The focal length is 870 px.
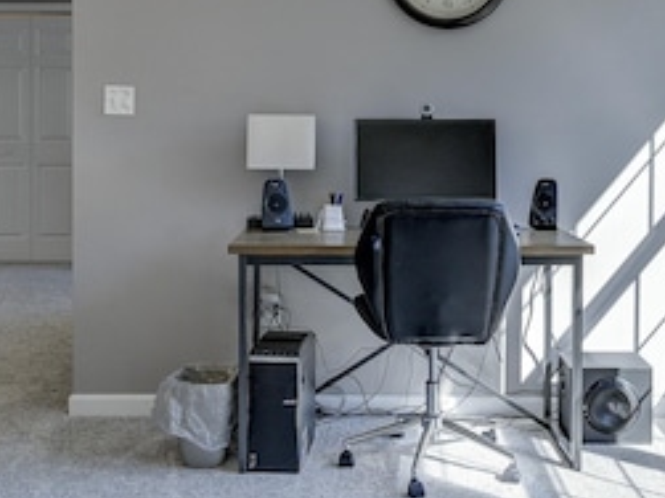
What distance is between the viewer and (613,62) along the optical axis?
3.36 metres

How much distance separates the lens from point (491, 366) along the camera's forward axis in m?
3.54

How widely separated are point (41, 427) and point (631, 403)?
221 centimetres

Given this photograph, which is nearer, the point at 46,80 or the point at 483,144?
the point at 483,144

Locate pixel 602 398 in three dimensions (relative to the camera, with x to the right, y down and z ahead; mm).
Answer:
(970, 525, 3170)

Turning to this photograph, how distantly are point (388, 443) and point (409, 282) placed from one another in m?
0.79

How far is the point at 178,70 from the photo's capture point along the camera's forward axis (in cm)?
341

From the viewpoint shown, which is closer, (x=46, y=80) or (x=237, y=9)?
(x=237, y=9)

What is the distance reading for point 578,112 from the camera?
3.39 metres

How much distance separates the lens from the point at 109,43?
3.39m

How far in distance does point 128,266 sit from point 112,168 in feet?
1.31

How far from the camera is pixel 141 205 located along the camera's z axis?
3.49m

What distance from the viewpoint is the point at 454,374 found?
3538 mm

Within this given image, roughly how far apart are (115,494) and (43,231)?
465cm

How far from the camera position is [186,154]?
346 centimetres

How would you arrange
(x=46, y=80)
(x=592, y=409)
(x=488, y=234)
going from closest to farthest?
(x=488, y=234) < (x=592, y=409) < (x=46, y=80)

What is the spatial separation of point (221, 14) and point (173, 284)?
110 centimetres

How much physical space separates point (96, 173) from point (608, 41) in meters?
2.11

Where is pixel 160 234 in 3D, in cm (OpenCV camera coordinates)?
(-69, -7, 350)

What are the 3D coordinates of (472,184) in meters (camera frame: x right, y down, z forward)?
(0.53, -0.25, 3.25)

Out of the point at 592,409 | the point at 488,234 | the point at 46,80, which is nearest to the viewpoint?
the point at 488,234

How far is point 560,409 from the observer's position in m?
3.32
